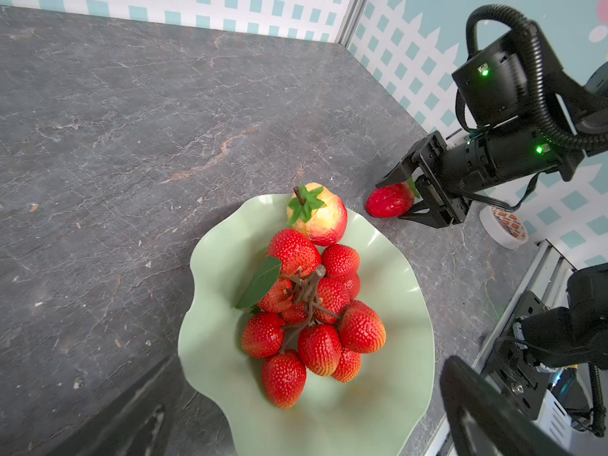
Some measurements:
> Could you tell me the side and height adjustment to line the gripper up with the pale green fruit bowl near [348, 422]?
Right by 1.3 inches, down by 5.6 inches
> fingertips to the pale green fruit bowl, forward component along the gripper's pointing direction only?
2.3 inches
